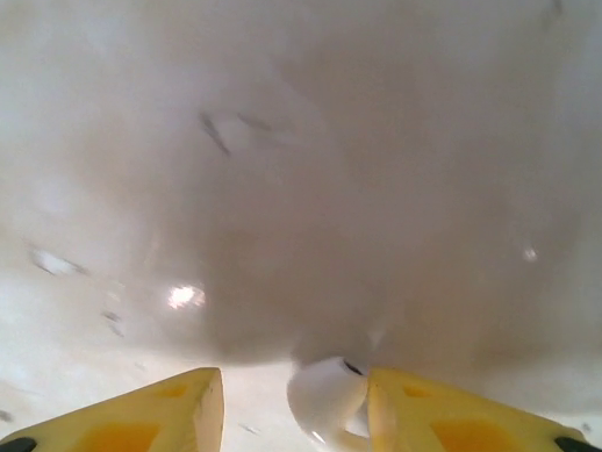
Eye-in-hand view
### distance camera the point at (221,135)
8.1cm

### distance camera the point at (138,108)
8.1cm

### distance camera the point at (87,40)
7.7cm

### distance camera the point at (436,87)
7.2cm

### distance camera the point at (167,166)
8.5cm

